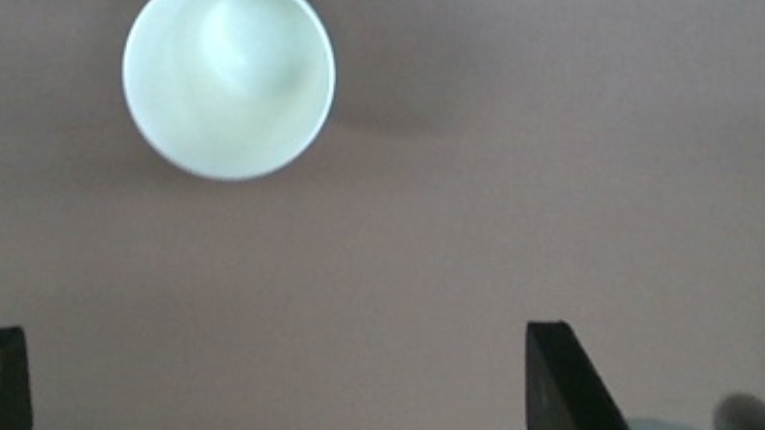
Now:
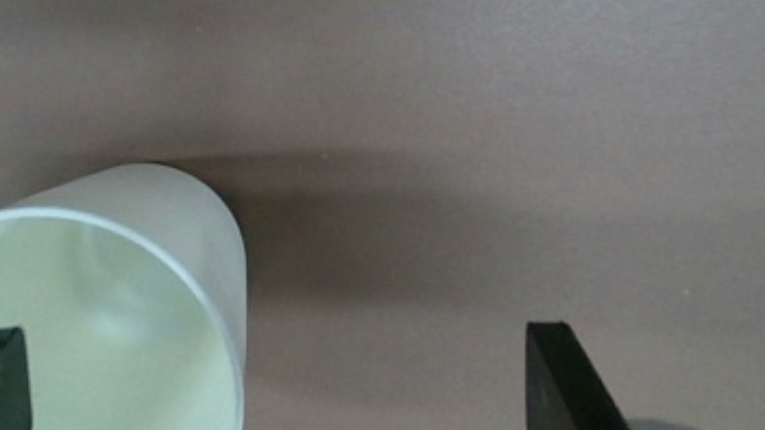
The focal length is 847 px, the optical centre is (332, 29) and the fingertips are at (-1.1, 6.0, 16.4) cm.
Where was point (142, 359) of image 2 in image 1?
[251, 100]
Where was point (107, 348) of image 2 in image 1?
[226, 98]
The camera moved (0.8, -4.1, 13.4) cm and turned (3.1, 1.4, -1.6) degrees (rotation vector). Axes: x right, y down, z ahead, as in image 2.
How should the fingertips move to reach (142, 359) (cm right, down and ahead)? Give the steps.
Same point in image 1: (251, 100)
Lens distortion: small
With the camera's turn undone = (251, 100) rotated by (-3.1, -1.4, 1.6) degrees = (227, 144)
Disparity in y = 144 - 359 = -215 px
Pixels from centre = 144 - 29 = 115 px
Depth = (focal length × move down - pixels from centre × move ahead) / disparity = (847 × (-4.1) - 115 × 13.4) / (-215) = (-3472.7 - 1541) / (-215) = -5013.7 / (-215) = 23.3 cm
Right of the camera = (x - centre x) × depth / focal length = (142 - 332) × 23.3 / 847 = -5.2 cm
Down from the camera = (y - centre y) × depth / focal length = (359 - 29) × 23.3 / 847 = 9.1 cm
From the fingertips = (right, down, depth) - fingertips = (-5.2, 9.1, 23.3) - (-1.1, 6.0, 16.4) = (-4.1, 3.1, 6.9) cm
Between the fingers? no
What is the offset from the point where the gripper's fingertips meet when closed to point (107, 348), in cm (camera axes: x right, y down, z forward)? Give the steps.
Same point in image 1: (226, 98)
Lens distortion: small
With the camera's turn undone = (226, 98) rotated by (-3.1, -1.4, 1.6) degrees = (202, 141)
Disparity in y = 141 - 348 = -207 px
Pixels from centre = 141 - 29 = 112 px
Depth = (focal length × move down - pixels from centre × move ahead) / disparity = (847 × (-4.1) - 112 × 13.4) / (-207) = (-3472.7 - 1500.8) / (-207) = -4973.5 / (-207) = 24.0 cm
Right of the camera = (x - centre x) × depth / focal length = (107 - 332) × 24.0 / 847 = -6.4 cm
Down from the camera = (y - centre y) × depth / focal length = (348 - 29) × 24.0 / 847 = 9.0 cm
From the fingertips = (right, down, depth) - fingertips = (-6.4, 9.0, 24.0) - (-1.1, 6.0, 16.4) = (-5.3, 3.0, 7.6) cm
Between the fingers? no
